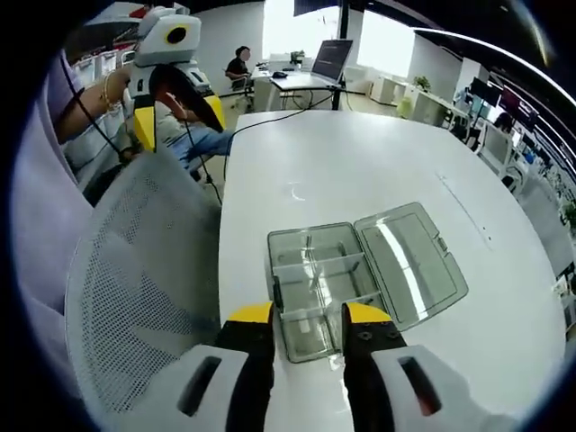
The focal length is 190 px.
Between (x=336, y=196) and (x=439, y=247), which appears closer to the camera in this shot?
(x=439, y=247)

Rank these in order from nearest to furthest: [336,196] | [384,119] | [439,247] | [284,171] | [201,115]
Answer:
[201,115]
[439,247]
[336,196]
[284,171]
[384,119]

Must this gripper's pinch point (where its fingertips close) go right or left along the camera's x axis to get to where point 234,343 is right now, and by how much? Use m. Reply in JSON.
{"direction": "left", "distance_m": 0.040}

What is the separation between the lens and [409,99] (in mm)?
2839

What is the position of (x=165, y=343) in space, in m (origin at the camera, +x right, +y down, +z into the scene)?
(-0.161, 0.146, 0.141)

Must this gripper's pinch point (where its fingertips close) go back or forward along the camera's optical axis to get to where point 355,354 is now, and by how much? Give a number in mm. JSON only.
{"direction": "back", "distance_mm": 69}

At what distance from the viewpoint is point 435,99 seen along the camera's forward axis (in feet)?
7.908

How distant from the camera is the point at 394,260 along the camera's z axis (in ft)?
0.738

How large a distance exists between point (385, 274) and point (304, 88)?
2.477ft

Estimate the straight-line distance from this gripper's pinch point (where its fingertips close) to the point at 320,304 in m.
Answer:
0.115

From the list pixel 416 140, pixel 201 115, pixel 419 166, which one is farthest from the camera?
pixel 416 140

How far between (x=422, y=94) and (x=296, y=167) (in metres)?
3.950

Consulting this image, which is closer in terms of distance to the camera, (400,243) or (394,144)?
(400,243)

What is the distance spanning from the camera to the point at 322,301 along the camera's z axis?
0.231 metres

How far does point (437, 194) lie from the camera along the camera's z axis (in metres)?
0.398

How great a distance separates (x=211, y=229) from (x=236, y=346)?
0.291 m

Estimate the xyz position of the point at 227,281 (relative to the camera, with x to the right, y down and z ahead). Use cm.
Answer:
(-10.6, 8.7, 24.1)

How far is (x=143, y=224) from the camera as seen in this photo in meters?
0.186

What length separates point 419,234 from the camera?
235 mm

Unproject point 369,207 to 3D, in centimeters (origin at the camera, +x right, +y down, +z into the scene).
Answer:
(12.8, -2.2, 34.9)

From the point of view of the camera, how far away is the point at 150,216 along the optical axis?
0.200 m

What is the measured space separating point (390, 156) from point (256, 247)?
1.481 ft

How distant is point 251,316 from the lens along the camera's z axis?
87mm

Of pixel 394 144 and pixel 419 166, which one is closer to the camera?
pixel 419 166

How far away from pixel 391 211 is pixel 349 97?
14.878ft

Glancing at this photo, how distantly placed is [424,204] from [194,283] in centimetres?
47.5

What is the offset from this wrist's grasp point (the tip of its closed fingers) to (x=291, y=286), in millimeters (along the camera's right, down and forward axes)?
(-26, 34, 113)
